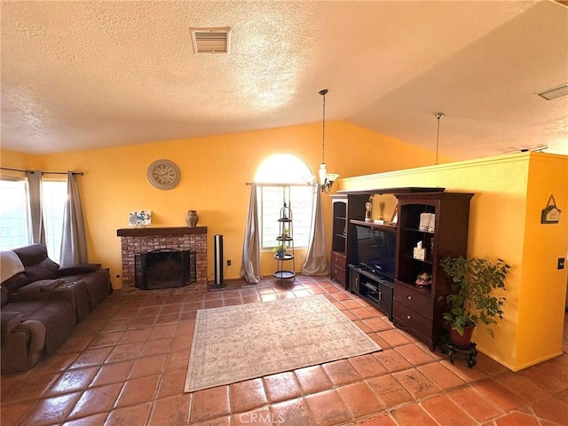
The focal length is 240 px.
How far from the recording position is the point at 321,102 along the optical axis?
3.75 metres

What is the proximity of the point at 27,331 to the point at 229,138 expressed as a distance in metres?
3.80

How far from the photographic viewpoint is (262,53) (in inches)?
82.1

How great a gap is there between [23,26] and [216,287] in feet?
12.9

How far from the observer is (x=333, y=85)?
313 cm

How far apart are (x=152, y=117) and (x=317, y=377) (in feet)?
11.6

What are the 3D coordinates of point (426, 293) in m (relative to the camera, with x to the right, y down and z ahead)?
(1.58, 0.89, 2.71)

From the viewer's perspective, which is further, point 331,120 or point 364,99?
point 331,120

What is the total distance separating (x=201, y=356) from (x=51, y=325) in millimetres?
1601

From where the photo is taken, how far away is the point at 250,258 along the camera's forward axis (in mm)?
4797

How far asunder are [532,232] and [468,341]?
122 cm

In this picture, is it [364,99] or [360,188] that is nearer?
[364,99]

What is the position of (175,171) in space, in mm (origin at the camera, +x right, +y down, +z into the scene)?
(-1999, -759, 4492)

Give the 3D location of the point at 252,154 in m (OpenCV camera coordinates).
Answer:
(-0.63, -1.16, 4.87)

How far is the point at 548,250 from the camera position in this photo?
2.35 metres

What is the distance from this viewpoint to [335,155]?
17.6 ft

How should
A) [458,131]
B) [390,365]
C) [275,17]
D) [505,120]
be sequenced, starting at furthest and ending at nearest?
[458,131]
[505,120]
[390,365]
[275,17]

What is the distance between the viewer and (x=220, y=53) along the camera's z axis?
6.44 ft

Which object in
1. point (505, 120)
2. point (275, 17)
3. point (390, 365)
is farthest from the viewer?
point (505, 120)

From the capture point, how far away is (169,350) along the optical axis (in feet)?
8.79

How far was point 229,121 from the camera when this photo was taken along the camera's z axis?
150 inches

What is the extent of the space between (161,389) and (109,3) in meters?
2.79
